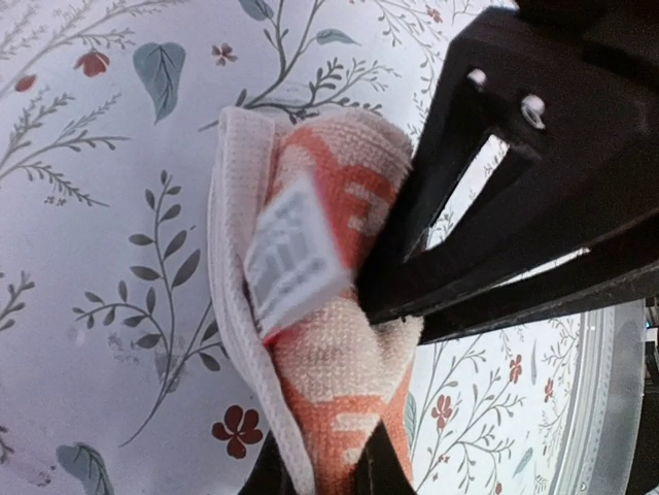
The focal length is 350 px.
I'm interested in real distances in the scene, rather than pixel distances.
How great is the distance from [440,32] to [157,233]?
9.05 inches

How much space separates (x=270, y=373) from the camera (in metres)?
0.07

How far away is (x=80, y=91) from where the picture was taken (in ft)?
0.28

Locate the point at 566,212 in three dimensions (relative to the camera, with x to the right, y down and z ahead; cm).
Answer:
(3.8, -0.5, 4.7)

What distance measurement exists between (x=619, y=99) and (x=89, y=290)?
0.12 m

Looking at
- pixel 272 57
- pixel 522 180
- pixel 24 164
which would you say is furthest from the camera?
pixel 272 57

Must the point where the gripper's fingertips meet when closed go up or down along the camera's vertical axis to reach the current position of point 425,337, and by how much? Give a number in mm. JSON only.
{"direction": "up", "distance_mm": 23}

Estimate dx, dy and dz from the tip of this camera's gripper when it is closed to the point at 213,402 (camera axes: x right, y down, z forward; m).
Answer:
(-0.034, -0.004, 0.001)

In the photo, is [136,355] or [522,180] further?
[136,355]

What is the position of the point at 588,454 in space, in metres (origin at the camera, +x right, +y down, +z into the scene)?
(0.276, 0.223, 0.252)

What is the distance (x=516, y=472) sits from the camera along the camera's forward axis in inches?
6.83

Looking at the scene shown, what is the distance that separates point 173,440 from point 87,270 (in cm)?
5.5

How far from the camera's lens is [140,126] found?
0.10 metres

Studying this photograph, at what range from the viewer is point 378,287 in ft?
0.27

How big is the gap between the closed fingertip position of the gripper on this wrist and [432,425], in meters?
0.07

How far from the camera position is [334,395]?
0.214ft

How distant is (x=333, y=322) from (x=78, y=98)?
103 millimetres

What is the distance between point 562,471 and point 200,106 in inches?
14.58

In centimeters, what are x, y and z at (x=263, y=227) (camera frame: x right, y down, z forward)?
(-1.4, -0.3, 7.9)

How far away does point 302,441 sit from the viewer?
6.2 cm

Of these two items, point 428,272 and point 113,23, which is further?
point 113,23

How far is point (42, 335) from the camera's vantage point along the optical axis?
7.2 cm

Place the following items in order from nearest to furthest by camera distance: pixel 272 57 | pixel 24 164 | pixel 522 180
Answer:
pixel 522 180 → pixel 24 164 → pixel 272 57

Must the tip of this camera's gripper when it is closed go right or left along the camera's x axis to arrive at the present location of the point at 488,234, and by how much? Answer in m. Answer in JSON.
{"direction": "right", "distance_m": 0.029}

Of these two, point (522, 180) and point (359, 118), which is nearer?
point (522, 180)

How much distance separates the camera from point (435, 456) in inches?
5.42

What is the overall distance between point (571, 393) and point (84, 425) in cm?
33.4
